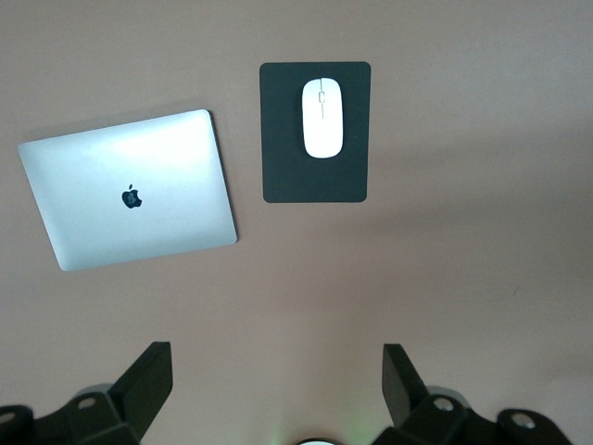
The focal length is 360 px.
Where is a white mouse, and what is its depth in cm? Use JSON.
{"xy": [321, 93], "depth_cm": 51.6}
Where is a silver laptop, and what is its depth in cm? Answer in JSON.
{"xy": [134, 190], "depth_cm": 56.7}
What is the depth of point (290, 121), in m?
0.548
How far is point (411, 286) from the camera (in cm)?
61.3
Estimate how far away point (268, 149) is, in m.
0.558
